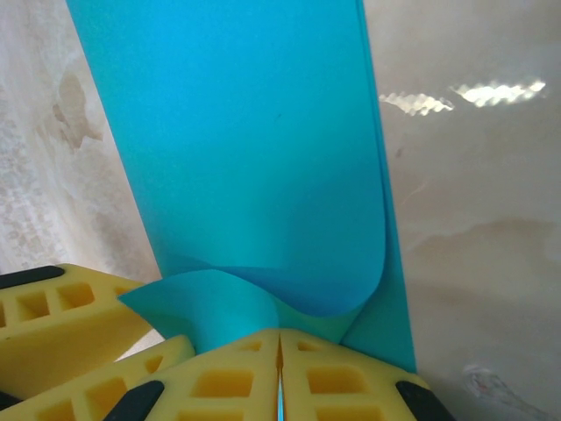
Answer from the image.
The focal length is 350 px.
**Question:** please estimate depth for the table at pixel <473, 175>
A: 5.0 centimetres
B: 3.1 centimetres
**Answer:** A

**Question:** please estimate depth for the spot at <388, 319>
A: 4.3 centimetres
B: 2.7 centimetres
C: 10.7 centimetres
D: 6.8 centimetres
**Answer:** D

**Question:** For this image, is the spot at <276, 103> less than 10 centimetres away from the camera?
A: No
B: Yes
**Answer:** B

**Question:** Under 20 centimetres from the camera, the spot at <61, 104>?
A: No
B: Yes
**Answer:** B

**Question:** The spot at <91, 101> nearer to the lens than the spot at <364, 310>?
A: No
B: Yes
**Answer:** A

